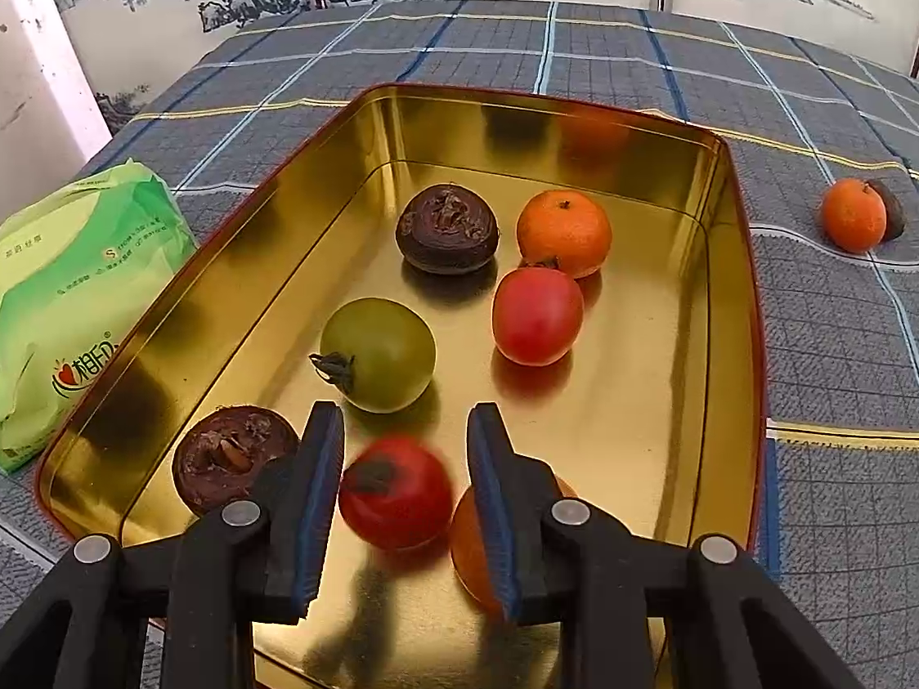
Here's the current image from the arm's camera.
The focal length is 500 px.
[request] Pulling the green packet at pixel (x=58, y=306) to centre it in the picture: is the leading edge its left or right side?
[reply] right
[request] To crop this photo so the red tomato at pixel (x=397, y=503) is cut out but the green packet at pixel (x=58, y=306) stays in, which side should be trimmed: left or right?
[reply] right
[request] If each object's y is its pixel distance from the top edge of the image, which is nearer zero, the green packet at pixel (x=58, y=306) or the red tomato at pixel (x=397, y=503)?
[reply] the green packet
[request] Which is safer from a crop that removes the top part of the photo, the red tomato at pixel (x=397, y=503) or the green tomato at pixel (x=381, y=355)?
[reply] the red tomato
